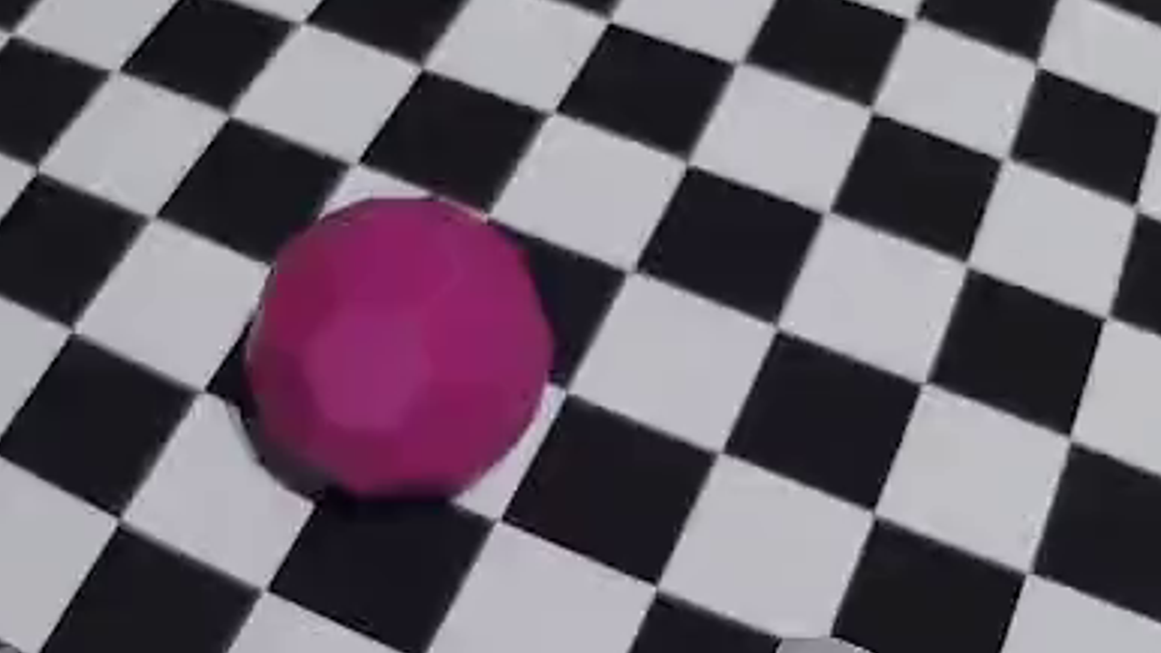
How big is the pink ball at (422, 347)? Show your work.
Real size ≈ 3.3 cm
Endpoints: (251, 347), (548, 347)
Apparent size = 548 − 251 = 297 px
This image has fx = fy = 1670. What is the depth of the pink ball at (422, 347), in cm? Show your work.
Depth = focal length × real size / apparent size = 1670 × 3.3 / 297 = 18.6 cm
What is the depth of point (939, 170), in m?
0.225
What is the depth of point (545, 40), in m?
0.233
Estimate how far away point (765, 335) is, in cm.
20.9
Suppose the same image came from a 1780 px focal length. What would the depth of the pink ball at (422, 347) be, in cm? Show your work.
Depth = focal length × real size / apparent size = 1780 × 3.3 / 297 = 19.8 cm
